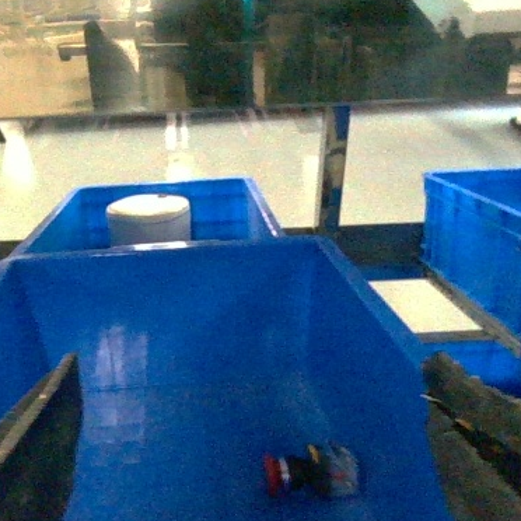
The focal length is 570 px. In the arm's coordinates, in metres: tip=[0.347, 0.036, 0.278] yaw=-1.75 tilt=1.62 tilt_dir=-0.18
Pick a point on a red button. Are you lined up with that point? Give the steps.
Red button: at (311, 471)
Going straight down, the gripper lands: below the picture
Error right in the picture: about 0.079 m
Error up in the picture: about 0.278 m
Picture right, in the arm's axes = (cos(yaw), sin(yaw)) = (cos(-1.75), sin(-1.75)) = (-0.178, -0.984)
Picture up, in the arm's axes = (-sin(yaw), cos(yaw)) = (0.984, -0.178)
Move = error right * picture right + error up * picture up = 0.079 * (-0.178, -0.984) + 0.278 * (0.984, -0.178) = (0.259, -0.127) m
Goal = tip + move = (0.347, 0.036) + (0.259, -0.127) = (0.606, -0.091) m
Distance to move = sqrt(0.259^2 + (-0.127)^2) = 0.288 m
Lined up (within 0.02 m)? 0.288 >= 0.02, so no
